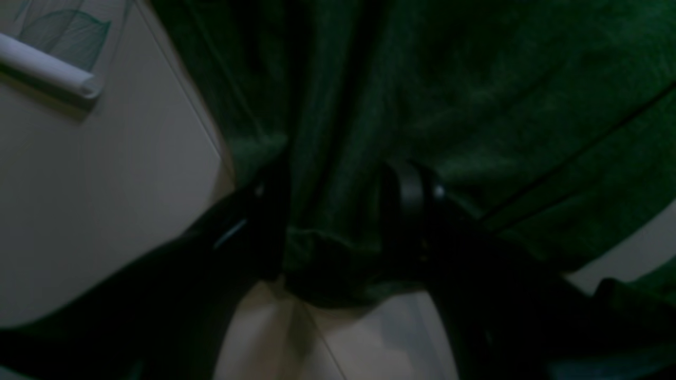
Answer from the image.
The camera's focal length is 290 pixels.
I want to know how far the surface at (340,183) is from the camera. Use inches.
~5.7 inches
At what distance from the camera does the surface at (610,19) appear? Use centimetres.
~12.5 centimetres
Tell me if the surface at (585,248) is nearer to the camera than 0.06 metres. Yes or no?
No
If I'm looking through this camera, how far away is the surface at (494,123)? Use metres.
~0.133 metres
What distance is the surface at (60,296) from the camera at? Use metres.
~0.184 metres
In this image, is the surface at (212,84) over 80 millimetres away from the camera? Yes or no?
Yes
